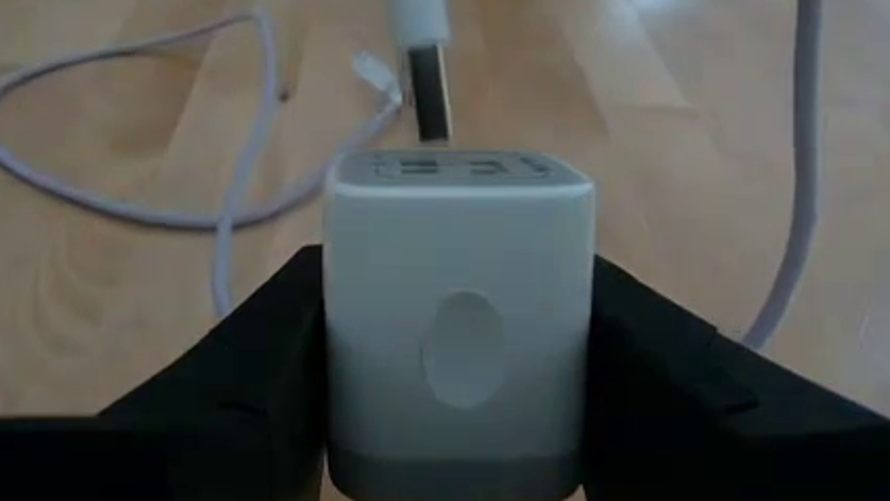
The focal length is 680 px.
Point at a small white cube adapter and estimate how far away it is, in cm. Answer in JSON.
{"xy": [463, 312], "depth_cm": 7.6}
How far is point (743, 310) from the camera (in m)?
0.209
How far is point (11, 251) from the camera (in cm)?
20.9
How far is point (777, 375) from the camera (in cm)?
6.4
